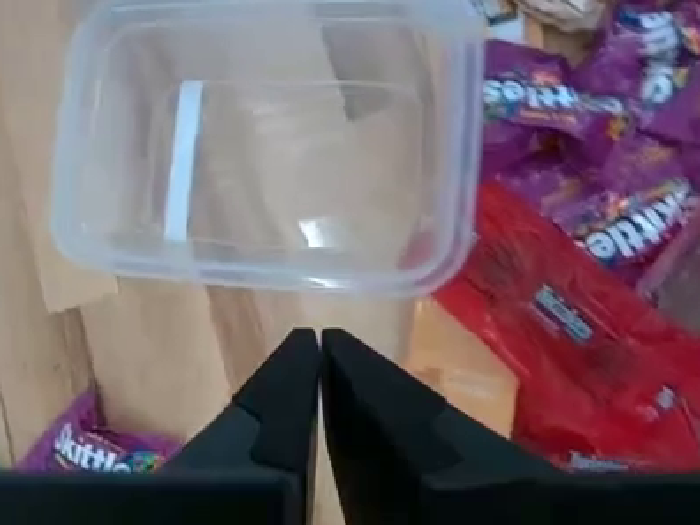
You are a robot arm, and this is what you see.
Prompt: Compare the depth of point (x=573, y=359) and point (x=202, y=244); which is closer to the camera?
Response: Point (x=573, y=359).

Prompt: How much distance separates the camera from point (x=633, y=306), in cm?
Response: 25.8 cm.

Prompt: What's the z-distance of point (x=221, y=129) from the camera, in cm?
Response: 30.4 cm.

Prompt: which one closer to camera, point (x=85, y=126) or point (x=280, y=395)?
Response: Point (x=280, y=395).

Prompt: Please compute the straight-line distance between point (x=573, y=359) and point (x=280, y=395). Measure in cm.
Response: 20.5 cm.

Prompt: i need the depth for point (x=38, y=220)
Measure in cm.
Response: 30.9 cm.

